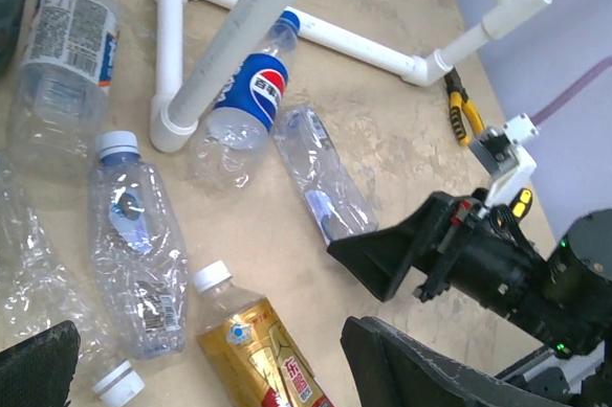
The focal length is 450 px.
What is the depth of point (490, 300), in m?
0.363
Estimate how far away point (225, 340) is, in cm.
34.3
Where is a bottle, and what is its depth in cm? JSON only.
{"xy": [137, 246], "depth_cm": 35.4}
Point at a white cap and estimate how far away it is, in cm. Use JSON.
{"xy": [214, 273], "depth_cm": 36.1}
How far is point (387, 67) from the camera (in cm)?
58.7
